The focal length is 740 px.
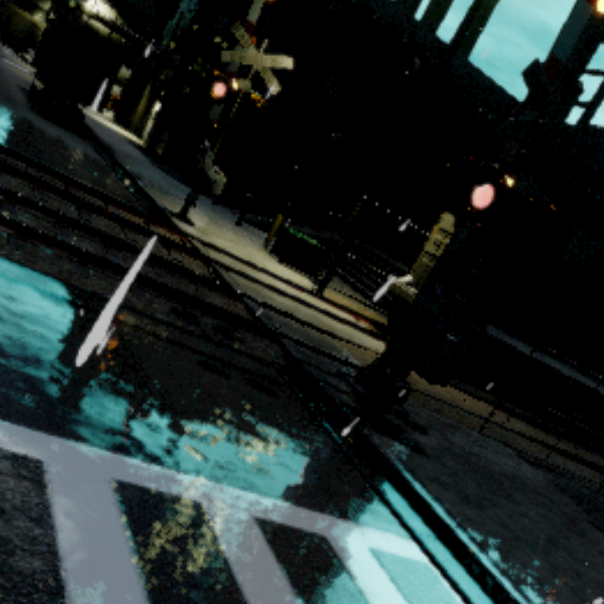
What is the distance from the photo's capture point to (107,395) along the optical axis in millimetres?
7460

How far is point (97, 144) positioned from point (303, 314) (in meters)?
18.3

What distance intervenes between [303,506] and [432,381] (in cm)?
396

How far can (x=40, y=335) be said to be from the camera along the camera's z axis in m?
8.11

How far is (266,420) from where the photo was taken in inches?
368

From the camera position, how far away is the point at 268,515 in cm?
669

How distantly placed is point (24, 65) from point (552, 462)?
5856 cm

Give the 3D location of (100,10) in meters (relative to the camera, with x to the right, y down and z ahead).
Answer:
(-20.46, -28.04, 81.47)

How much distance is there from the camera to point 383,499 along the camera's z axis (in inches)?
341

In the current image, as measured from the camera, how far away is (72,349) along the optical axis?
821 cm

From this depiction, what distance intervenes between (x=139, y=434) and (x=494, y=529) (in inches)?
189

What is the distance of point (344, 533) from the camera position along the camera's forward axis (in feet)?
23.6

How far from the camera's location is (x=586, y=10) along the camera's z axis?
9920 mm

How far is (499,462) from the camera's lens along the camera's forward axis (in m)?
13.1

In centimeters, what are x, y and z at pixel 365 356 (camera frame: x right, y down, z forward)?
(137, 133, 1605)

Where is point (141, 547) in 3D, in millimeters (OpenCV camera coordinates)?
(-1161, 1806, 5074)

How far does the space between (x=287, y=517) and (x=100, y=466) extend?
1.93 m
